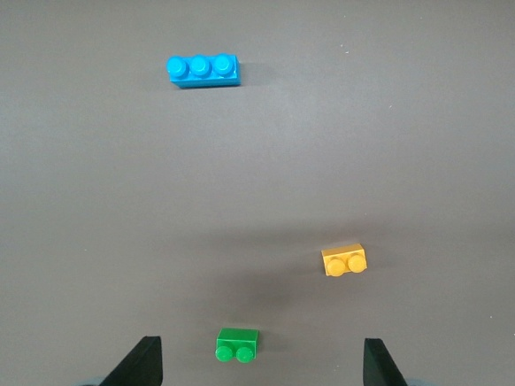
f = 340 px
To be level with the green brick, the gripper must still advance 363 mm.
For a straight-on approach to the block @ (x=193, y=71), shift the end effector 118 mm left and 234 mm up.
Aligning the TCP with the green brick requires a shift to the left.
Along the tool axis, the block @ (x=193, y=71) sits beyond the tool tip by 327 mm.
